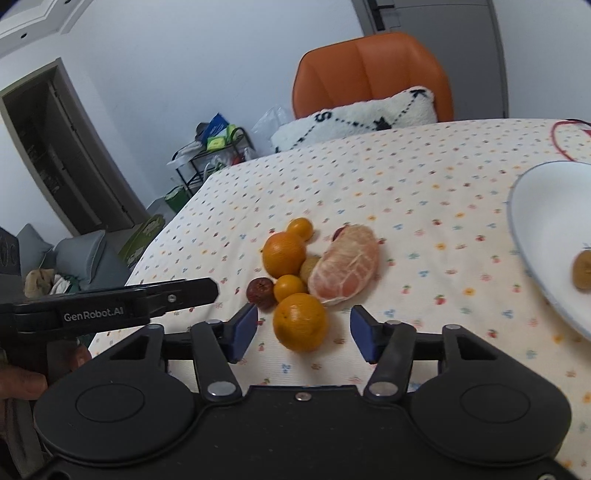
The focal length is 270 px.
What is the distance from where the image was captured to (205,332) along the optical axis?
0.282 feet

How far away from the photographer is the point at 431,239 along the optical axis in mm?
217

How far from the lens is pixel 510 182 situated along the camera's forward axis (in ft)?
0.750

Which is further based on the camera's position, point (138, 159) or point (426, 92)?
point (138, 159)

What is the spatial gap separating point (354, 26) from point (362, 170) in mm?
1511

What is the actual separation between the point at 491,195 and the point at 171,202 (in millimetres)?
2230

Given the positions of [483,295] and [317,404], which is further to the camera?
[483,295]

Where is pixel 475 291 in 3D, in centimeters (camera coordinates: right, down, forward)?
(12.3, 3.4, 16.7)

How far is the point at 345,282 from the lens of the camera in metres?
0.192

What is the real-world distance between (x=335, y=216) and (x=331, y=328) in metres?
0.132

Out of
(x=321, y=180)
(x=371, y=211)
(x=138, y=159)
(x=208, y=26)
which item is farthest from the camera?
(x=138, y=159)

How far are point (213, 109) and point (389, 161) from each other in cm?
189.1

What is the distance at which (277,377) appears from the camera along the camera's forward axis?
0.173 metres

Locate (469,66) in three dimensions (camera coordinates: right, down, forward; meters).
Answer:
(1.023, -1.093, 1.198)

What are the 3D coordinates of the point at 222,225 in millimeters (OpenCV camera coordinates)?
(-107, -25, 356)

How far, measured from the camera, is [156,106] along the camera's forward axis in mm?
1842

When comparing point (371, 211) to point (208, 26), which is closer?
point (371, 211)

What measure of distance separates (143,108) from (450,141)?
7.928ft

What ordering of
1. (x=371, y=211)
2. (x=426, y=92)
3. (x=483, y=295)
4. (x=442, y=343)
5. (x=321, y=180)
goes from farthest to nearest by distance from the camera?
(x=426, y=92)
(x=321, y=180)
(x=371, y=211)
(x=483, y=295)
(x=442, y=343)

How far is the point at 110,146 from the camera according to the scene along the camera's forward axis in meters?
2.062

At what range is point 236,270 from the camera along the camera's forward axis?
0.274m

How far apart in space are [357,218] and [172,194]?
7.152ft

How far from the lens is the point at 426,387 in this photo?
54 mm
